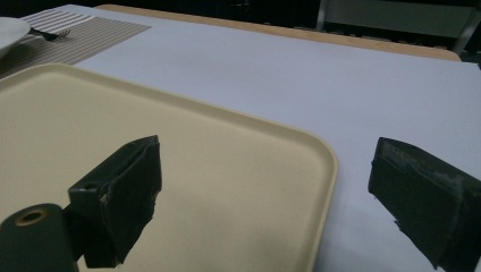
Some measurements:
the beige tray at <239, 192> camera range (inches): 7.1
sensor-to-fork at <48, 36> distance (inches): 16.2
